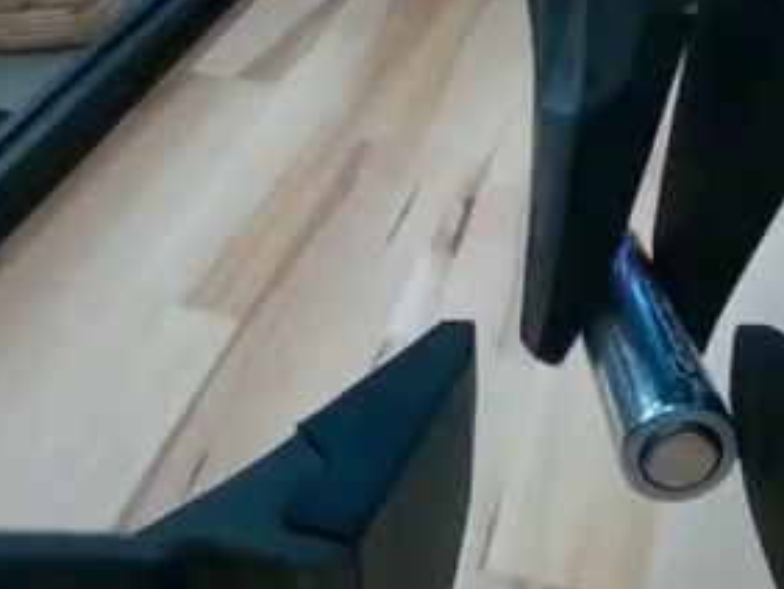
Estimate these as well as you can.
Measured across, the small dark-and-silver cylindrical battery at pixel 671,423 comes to 1.3cm.
